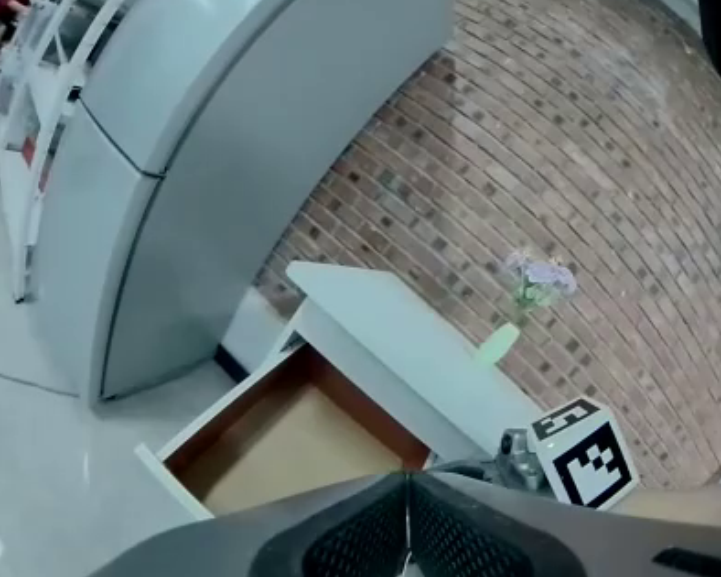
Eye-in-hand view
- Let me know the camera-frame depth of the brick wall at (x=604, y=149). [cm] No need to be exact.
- 72 cm.
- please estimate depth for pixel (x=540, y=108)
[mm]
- Close to 791 mm.
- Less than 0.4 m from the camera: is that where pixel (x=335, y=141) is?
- no
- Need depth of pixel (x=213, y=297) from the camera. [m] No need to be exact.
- Maybe 0.92 m.
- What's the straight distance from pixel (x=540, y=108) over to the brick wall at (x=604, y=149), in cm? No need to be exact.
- I'd say 27 cm.
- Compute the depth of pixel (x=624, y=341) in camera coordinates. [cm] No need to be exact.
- Roughly 71 cm from the viewpoint.
